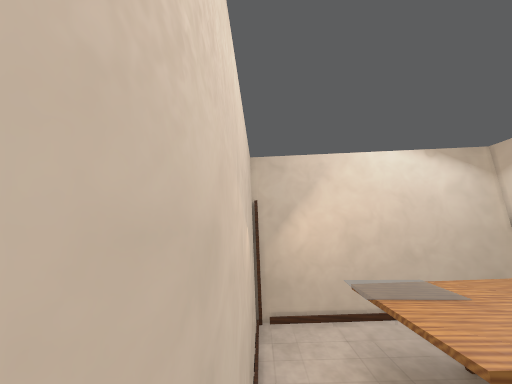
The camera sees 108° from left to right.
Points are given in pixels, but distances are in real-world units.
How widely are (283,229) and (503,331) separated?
2.17 meters

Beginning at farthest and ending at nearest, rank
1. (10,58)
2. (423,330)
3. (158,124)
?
1. (423,330)
2. (158,124)
3. (10,58)

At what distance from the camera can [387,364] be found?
1856 mm

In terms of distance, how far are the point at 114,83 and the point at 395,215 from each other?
12.120 ft

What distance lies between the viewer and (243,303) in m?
1.18

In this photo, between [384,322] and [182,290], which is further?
[384,322]

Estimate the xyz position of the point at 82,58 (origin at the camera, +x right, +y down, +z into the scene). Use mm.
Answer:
(-130, -100, 141)

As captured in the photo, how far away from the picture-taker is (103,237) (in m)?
0.15

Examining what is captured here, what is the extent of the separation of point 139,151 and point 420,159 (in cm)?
414.1

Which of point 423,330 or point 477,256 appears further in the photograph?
point 477,256

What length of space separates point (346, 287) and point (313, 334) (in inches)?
32.91

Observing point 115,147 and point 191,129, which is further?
point 191,129

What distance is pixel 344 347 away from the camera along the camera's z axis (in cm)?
213.7

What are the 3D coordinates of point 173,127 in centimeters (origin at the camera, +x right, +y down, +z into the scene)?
(-12.7, -9.9, 29.1)

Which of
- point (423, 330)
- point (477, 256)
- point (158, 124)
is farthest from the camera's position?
point (477, 256)

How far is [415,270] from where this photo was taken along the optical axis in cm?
283.9

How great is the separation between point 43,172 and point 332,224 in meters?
3.22

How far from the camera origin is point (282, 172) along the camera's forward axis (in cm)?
316.5

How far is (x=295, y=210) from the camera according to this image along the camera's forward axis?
3.04 metres

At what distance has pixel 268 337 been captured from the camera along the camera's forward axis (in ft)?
7.84

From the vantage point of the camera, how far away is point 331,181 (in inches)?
122.72

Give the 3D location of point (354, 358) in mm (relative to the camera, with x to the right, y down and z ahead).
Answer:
(1020, 1725, 1957)

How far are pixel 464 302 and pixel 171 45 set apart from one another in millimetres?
2328
